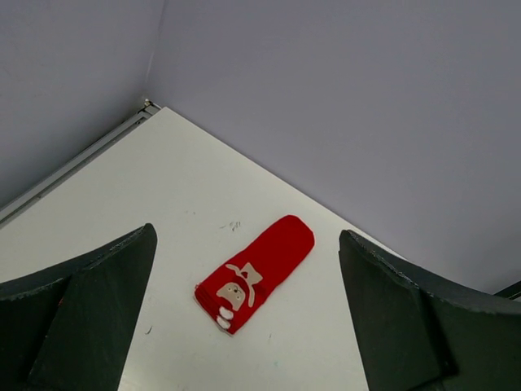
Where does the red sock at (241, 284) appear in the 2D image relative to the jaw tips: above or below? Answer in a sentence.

The red sock at (241, 284) appears below the jaw tips in the 2D image.

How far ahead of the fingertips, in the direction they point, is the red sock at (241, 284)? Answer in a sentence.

The along-axis distance from the fingertips to the red sock at (241, 284) works out to 12.1 cm.

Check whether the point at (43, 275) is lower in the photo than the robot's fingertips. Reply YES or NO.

YES.

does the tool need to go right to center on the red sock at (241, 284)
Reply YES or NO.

NO

